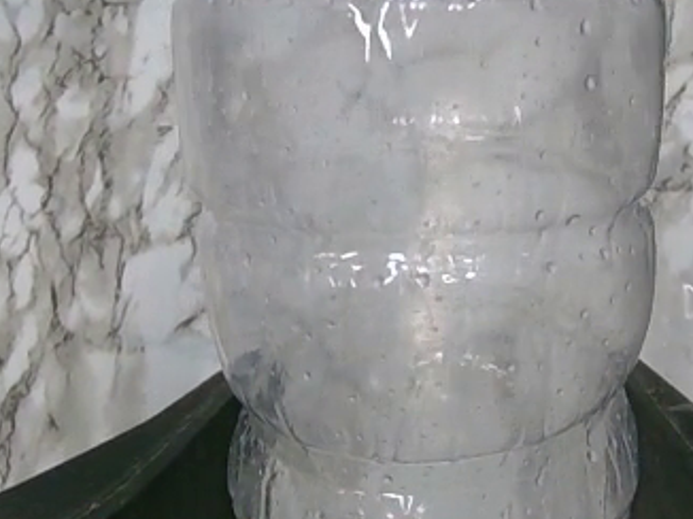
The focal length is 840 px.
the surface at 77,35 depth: 42 cm
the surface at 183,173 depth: 38 cm
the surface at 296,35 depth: 8 cm
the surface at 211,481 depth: 12 cm
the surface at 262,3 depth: 8 cm
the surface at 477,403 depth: 8 cm
